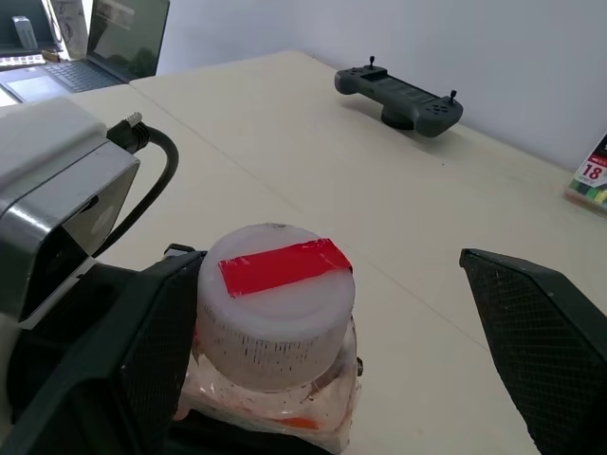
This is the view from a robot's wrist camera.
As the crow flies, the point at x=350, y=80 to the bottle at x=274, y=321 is 58 centimeters.
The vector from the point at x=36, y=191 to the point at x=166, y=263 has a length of 4 centimeters.
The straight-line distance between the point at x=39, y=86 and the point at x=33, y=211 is 111 centimeters.
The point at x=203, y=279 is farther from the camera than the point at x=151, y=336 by 2 centimeters.
